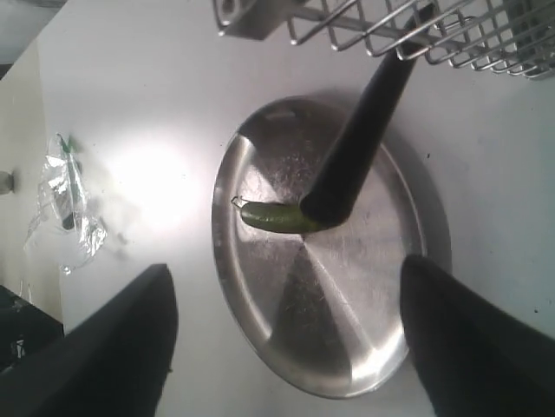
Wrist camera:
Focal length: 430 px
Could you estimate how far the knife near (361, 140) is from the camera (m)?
0.150 metres
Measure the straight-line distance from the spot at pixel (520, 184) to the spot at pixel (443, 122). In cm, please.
6.1 centimetres
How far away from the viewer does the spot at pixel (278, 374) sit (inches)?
15.9 inches
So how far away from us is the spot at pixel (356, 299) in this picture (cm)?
33.8 centimetres
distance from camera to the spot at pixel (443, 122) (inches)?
11.1 inches
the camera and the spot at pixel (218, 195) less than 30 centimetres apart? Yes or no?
No
